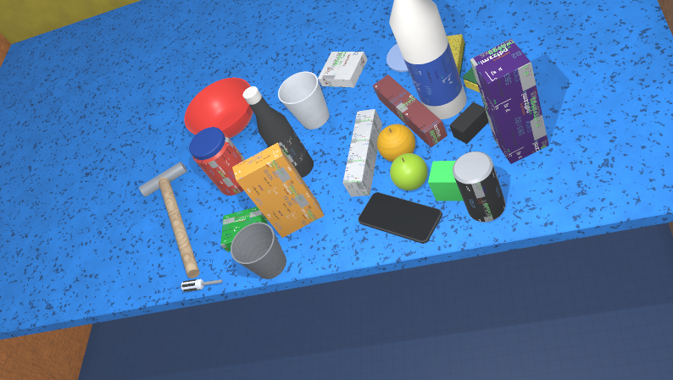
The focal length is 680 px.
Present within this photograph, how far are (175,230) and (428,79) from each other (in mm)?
601

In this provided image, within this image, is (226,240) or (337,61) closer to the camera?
(226,240)

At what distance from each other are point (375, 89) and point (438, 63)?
209mm

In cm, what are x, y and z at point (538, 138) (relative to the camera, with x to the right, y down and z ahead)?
(35.6, -9.1, 119.2)

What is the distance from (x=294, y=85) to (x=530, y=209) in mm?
581

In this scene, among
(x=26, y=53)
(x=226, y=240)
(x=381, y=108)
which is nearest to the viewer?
(x=226, y=240)

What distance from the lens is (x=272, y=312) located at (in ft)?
6.87

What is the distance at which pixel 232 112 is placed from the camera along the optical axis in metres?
1.60

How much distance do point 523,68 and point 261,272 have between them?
22.89 inches

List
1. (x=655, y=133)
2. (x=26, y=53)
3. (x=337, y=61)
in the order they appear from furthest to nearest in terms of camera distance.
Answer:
(x=26, y=53) → (x=337, y=61) → (x=655, y=133)

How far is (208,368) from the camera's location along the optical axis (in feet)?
6.75

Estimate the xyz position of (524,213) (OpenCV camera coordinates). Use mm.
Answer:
(320, 40, 1152)

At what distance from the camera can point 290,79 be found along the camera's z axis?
1.45 metres

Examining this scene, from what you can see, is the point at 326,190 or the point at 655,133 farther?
the point at 326,190

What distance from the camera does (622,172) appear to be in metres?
1.13

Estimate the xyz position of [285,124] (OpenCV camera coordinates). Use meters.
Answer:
(-0.099, -0.125, 1.300)

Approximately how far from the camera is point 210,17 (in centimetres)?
189.3

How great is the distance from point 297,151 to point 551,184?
489 millimetres

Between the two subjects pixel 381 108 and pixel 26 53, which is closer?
pixel 381 108

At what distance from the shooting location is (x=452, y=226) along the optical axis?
1.19 meters

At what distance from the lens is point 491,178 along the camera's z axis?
1.09 m

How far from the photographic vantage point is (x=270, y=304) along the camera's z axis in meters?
2.11

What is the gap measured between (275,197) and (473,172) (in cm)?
36.5
